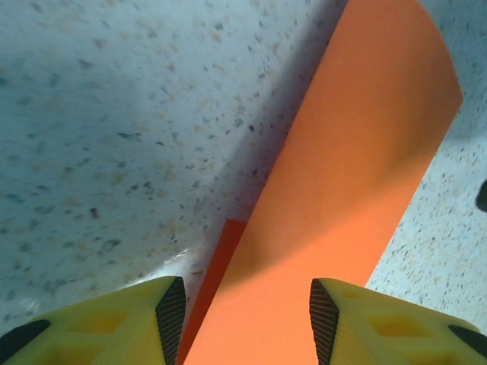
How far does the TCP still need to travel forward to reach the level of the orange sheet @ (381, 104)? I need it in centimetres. ~6.1 cm
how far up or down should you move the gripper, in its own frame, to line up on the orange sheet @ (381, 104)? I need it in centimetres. 4.5 cm up
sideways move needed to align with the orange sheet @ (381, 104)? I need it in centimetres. 5.6 cm right
